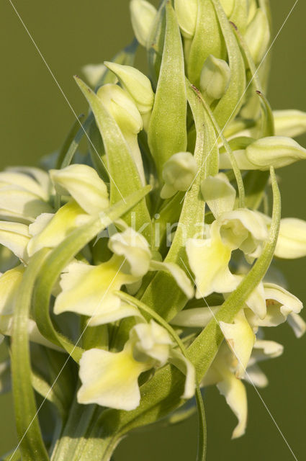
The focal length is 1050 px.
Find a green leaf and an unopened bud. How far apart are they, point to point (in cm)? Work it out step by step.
Green leaf: pixel (189, 216), depth ≈ 13.1 cm
Unopened bud: pixel (258, 36), depth ≈ 14.5 cm
Difference across the image ≈ 2.7 cm
Depth difference = 14.5 − 13.1 = 1.4 cm
Straight-line distance = √(difference across the image² + depth difference²) = √(2.7² + 1.4²) = 3.0 cm
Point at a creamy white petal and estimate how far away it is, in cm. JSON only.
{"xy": [91, 288], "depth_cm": 12.5}
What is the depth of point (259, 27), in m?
0.145
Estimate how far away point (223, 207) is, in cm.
13.2
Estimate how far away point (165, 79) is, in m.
0.133
